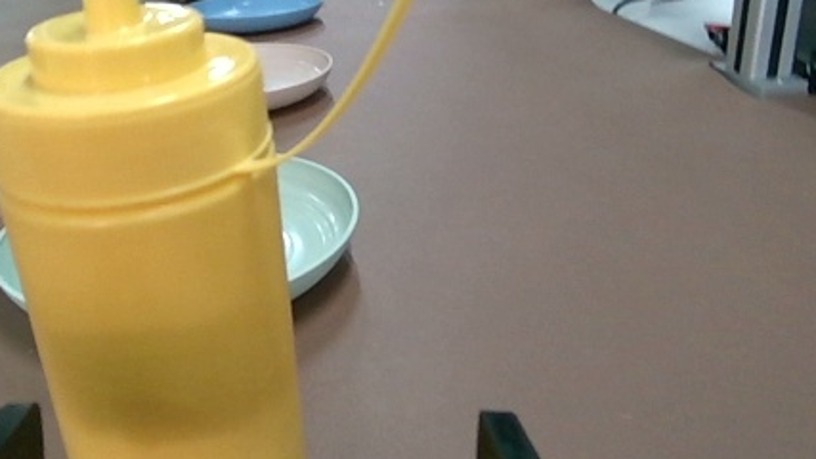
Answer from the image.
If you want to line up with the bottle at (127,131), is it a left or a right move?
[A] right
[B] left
B
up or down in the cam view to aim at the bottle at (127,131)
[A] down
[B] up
B
